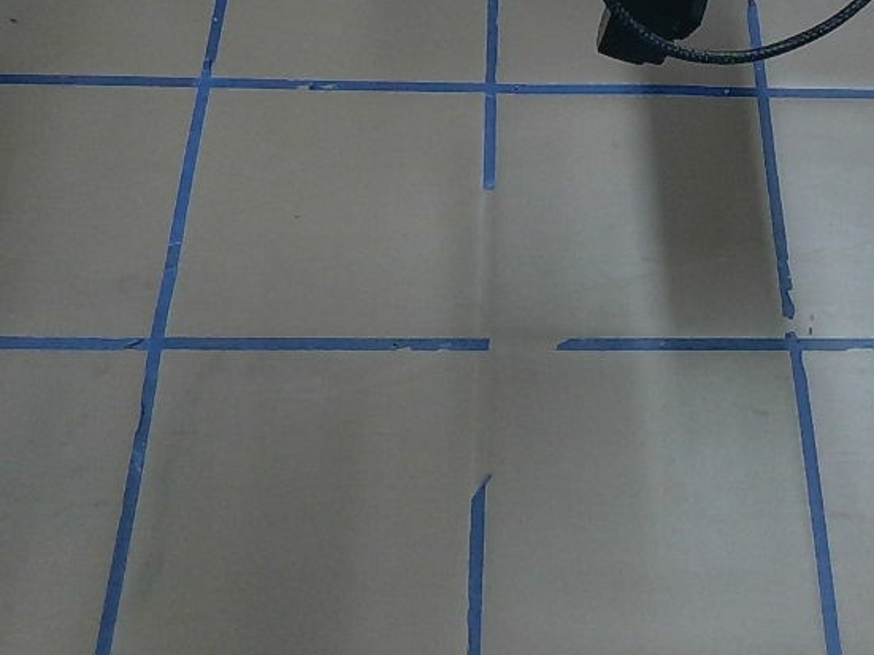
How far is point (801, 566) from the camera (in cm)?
77.8
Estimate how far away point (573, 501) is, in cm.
79.6
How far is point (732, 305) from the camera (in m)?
0.87
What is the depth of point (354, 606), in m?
0.75
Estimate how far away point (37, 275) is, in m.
0.86
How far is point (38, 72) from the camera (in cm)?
95.1
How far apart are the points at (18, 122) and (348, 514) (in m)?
0.45
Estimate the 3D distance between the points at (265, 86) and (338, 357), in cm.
26.3
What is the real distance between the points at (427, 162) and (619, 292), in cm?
19.9
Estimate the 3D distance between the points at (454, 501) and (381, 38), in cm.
41.7
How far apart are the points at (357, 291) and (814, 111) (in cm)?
42.3
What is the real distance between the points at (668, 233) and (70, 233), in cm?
47.8
